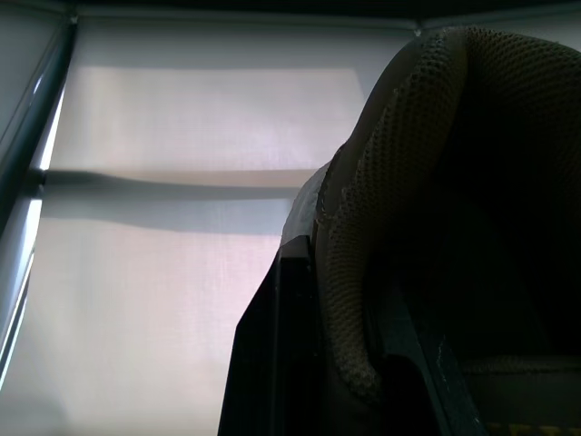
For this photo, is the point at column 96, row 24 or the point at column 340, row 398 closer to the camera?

The point at column 340, row 398.

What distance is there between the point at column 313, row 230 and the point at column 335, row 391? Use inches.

1.3 inches.

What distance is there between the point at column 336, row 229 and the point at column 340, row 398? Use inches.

1.2 inches.

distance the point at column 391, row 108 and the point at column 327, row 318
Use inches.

1.6 inches.

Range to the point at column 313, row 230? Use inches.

3.1 inches.

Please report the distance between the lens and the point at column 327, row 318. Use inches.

2.6 inches.

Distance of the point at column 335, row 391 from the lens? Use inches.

2.4 inches.

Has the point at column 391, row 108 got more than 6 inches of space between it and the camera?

No.

